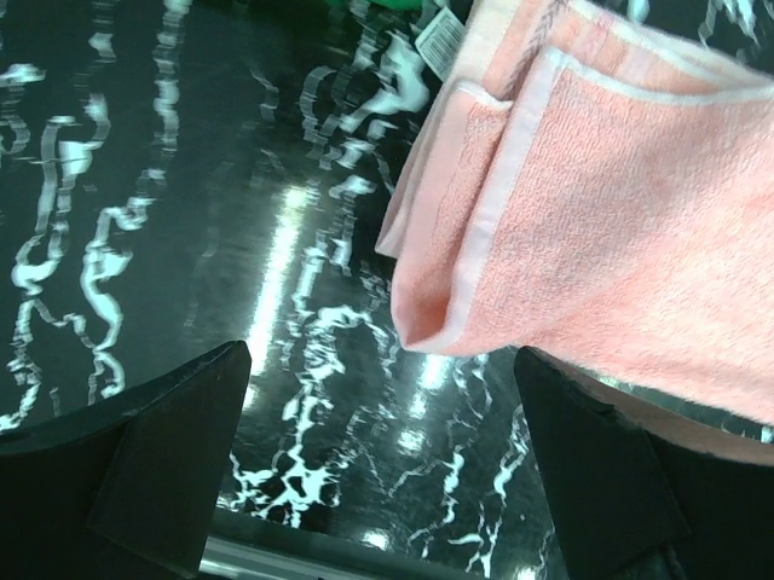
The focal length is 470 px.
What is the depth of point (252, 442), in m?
0.304
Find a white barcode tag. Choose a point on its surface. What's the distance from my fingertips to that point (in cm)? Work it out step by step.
Where the fingertips would meet: at (382, 355), depth ≈ 14.9 cm
White barcode tag: at (439, 41), depth ≈ 25.3 cm
Ahead = object depth − fingertip depth = 25.3 − 14.9 = 10.4 cm
Right of the fingertips ≈ 2.9 cm
Down from the fingertips ≈ -15.6 cm
Total distance = √(ahead² + right² + down²) = √(10.4² + 2.9² + (-15.6)²) = 19.0 cm
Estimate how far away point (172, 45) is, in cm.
25.2
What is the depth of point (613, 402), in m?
0.096
